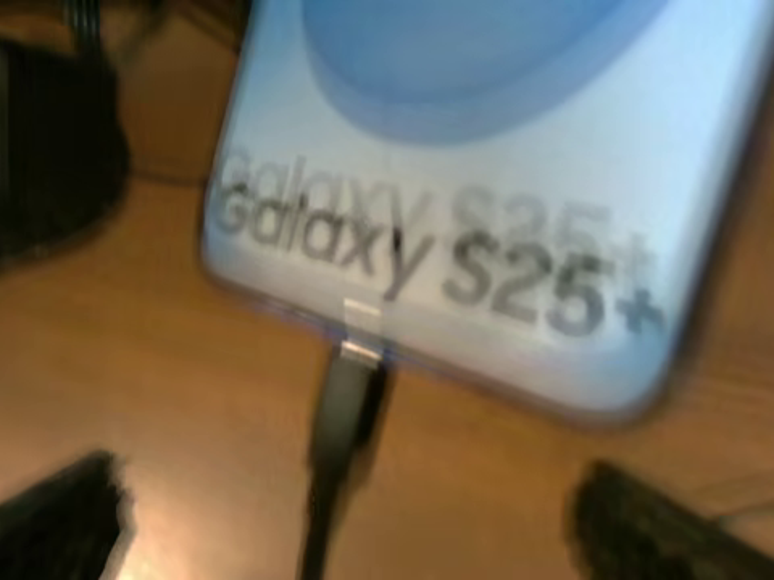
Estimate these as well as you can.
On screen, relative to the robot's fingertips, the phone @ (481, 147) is higher.
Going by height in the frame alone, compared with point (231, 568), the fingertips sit higher.
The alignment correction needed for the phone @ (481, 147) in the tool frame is 0.6 in right and 2.4 in up.
